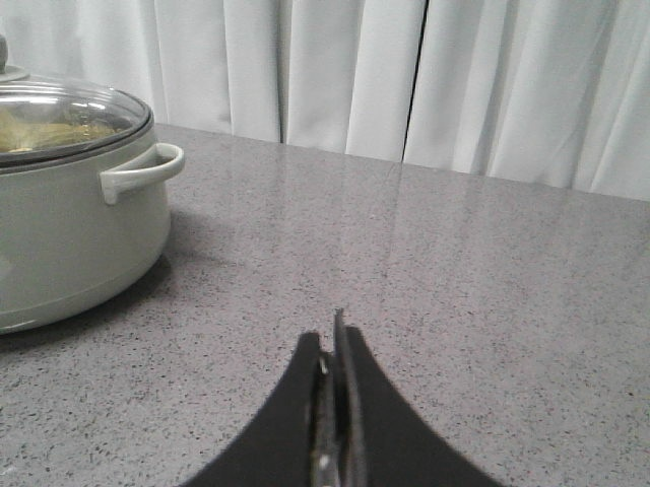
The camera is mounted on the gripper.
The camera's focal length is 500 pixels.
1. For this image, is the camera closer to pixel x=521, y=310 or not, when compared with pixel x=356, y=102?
yep
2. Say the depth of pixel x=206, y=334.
15.2 inches
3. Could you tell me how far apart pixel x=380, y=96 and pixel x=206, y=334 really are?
18.5 inches
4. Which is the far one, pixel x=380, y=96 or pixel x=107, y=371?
pixel x=380, y=96
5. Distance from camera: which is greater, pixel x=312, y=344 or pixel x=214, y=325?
pixel x=214, y=325
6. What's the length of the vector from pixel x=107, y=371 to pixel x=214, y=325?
3.3 inches
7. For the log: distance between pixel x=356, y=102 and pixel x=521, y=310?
16.4 inches
